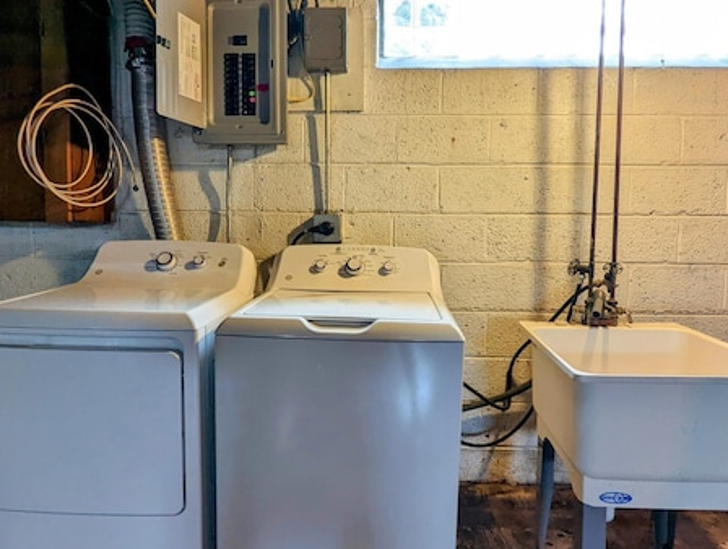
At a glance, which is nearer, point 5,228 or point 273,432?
point 273,432

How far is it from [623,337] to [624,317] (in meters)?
0.16

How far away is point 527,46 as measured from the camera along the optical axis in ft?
6.54

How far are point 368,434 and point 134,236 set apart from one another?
1.30 m

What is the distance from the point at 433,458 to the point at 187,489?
584 mm

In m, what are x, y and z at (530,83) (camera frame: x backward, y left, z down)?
(-1.89, -0.60, -0.69)

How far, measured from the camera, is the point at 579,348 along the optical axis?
1.60 meters

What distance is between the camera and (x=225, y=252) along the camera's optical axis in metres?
1.79

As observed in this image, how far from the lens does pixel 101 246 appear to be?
6.57 feet

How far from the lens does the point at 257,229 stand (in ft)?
6.61

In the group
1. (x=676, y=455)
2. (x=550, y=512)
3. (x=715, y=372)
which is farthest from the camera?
(x=550, y=512)

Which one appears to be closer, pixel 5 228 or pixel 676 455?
pixel 676 455

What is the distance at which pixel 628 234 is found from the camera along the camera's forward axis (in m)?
1.92

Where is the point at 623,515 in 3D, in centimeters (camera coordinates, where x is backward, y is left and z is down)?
(-188, -92, 85)

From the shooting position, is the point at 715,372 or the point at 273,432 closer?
the point at 273,432

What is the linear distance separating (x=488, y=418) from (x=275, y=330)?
114cm

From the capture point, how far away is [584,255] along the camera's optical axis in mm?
1939

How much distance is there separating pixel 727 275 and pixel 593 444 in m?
1.16

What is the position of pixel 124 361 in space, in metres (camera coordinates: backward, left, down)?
(-1.25, 0.56, 0.20)

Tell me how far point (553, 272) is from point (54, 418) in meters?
1.62

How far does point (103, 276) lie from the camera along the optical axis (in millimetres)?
1777

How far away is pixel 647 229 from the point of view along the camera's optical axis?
1.92 m

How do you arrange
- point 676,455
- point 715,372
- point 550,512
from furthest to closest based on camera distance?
point 550,512 > point 715,372 > point 676,455
